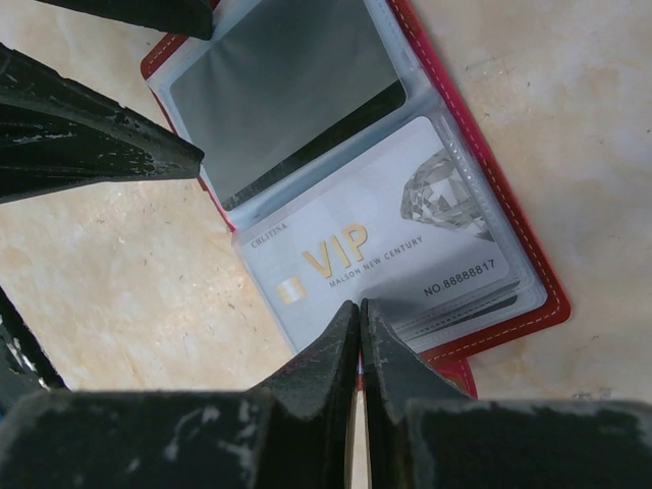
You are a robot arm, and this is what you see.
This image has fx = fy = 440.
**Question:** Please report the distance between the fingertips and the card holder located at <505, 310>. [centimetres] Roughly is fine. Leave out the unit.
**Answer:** 5

